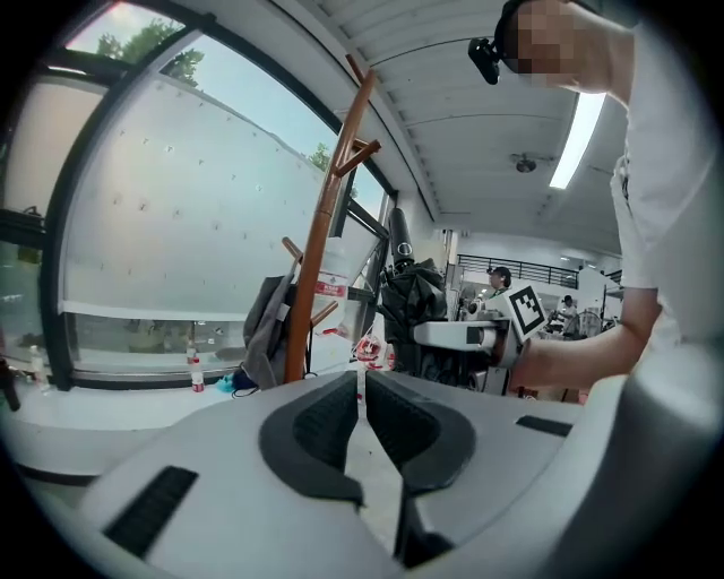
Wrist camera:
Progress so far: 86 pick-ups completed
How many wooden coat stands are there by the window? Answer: There is one wooden coat stand by the window.
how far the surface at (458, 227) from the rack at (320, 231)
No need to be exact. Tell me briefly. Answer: Measured in 3D, the distance from the surface at (458, 227) to the rack at (320, 231) is 131 inches.
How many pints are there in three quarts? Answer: There are six pints in three quarts.
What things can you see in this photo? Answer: I can see a black gripper, a wooden stand with pegs, a grey cloth, large windows, a bottle on the sill, a black-and-white square marker, a ceiling light and some people.
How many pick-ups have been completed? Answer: 86 pick-ups
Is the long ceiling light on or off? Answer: The long ceiling light is on.
